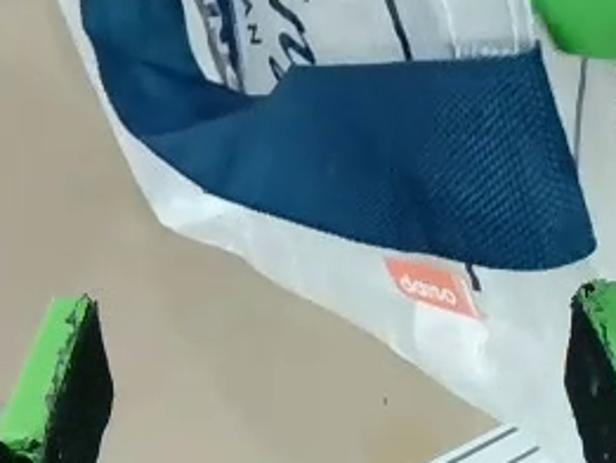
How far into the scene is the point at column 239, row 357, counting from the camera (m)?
approx. 0.435 m
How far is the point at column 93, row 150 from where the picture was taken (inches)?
approx. 15.4 in
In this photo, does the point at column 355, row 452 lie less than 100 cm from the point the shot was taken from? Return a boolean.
true
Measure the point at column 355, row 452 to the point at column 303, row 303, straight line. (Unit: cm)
approx. 9.7 cm
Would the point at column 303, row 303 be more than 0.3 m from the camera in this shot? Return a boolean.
true
